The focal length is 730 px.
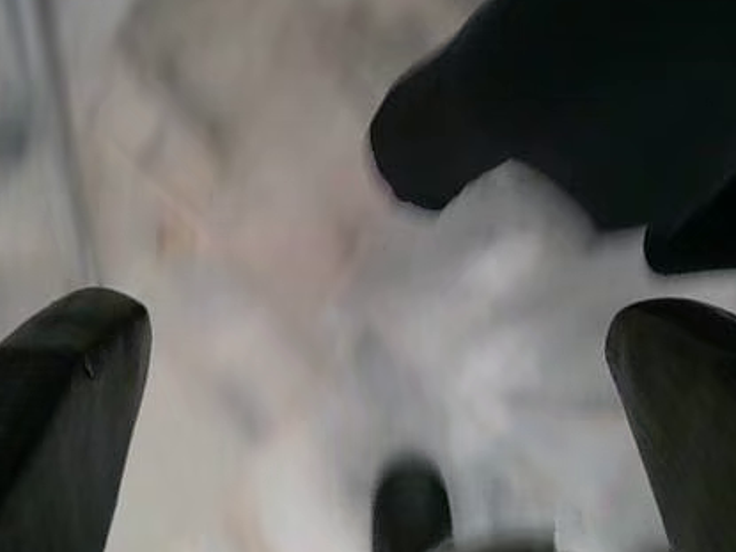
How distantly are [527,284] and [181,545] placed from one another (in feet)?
1.270

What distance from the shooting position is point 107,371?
7.9cm

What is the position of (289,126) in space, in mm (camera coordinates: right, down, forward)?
(-74, -141, 671)

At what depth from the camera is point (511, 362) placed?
2.142 ft

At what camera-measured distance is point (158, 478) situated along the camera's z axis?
2.025ft

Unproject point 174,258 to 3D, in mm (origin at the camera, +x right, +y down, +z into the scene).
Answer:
(-177, -16, 645)

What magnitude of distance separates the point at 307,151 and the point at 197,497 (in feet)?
1.079

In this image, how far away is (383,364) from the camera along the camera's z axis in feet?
2.116

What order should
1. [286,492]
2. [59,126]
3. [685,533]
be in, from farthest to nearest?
[286,492] → [59,126] → [685,533]

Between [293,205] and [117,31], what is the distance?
24.4cm

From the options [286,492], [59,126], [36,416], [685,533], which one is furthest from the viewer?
[286,492]

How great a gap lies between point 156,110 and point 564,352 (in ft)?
1.446

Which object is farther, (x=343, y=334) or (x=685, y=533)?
(x=343, y=334)

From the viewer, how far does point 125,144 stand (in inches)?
25.87

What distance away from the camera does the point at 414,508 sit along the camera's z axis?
0.598 m

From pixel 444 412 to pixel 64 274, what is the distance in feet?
1.202

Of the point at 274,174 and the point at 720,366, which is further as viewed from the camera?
the point at 274,174

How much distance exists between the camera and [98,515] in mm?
80

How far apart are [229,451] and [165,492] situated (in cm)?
6.6

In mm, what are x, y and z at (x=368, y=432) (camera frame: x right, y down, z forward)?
(0, 139, 635)

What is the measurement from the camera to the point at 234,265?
2.127 feet

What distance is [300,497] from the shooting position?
2.047ft

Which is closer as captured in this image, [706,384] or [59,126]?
[706,384]
